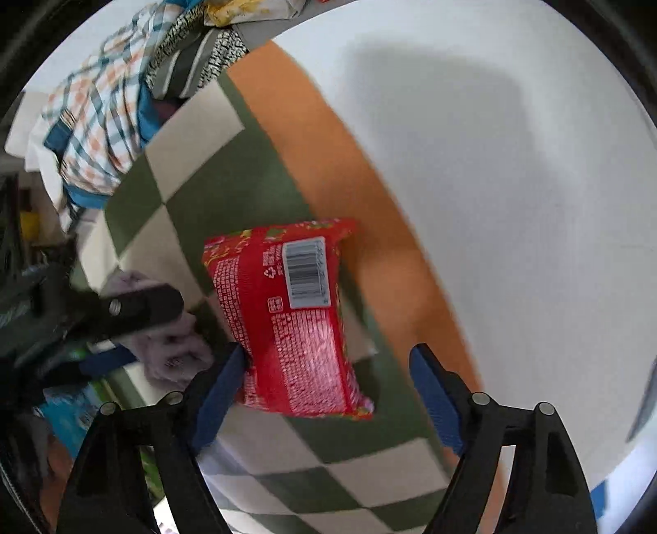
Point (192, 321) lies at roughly 0.142 meters from the camera.
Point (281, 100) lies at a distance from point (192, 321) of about 0.145 meters.
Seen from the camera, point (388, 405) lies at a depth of 0.139 meters.
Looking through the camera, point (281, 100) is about 0.120 meters away.
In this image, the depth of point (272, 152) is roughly 0.126 meters.
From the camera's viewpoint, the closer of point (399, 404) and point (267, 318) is point (267, 318).
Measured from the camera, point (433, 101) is 0.104 meters away.
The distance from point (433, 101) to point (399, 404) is 0.178 meters.
